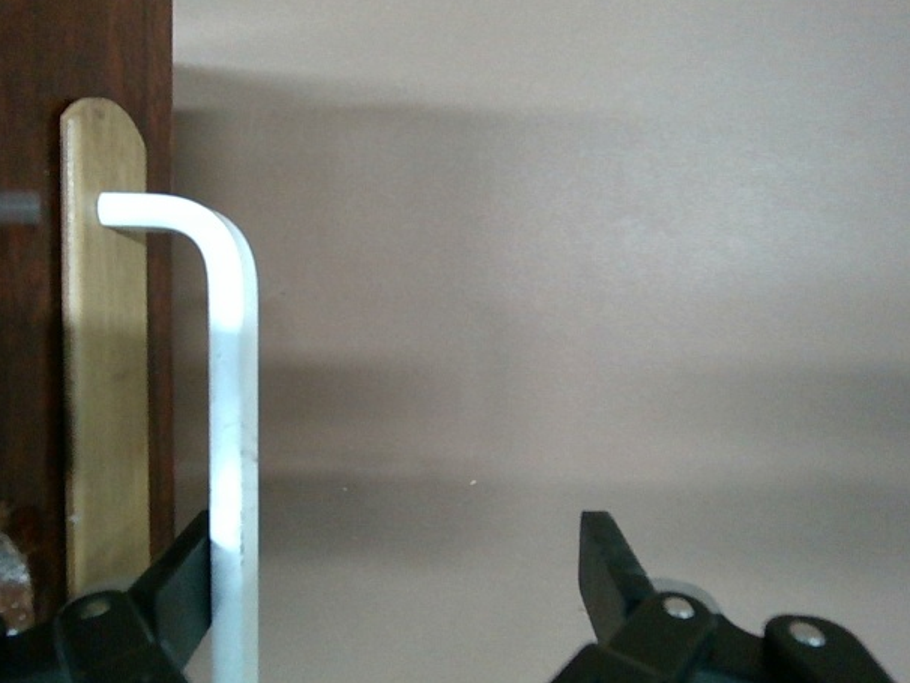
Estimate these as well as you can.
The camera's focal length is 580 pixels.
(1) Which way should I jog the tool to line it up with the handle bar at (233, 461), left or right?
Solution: left
